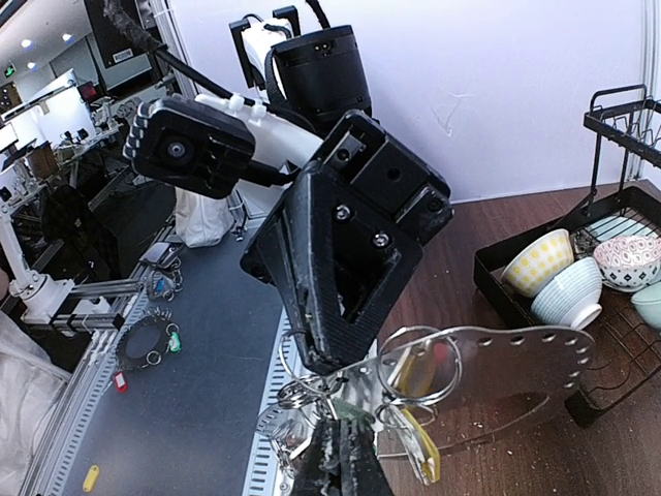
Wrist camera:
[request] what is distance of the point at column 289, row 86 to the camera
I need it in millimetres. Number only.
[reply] 203
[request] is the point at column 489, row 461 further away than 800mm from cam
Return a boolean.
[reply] false
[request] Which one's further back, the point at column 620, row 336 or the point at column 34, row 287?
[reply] point at column 34, row 287
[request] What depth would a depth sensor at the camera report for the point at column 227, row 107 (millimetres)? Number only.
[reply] 146
